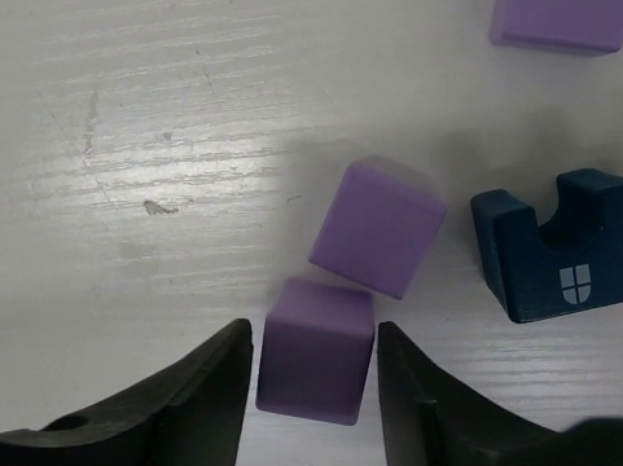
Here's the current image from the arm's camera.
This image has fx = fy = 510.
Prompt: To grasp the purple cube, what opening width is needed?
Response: ~1.1 inches

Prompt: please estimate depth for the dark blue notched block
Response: ~4.8 inches

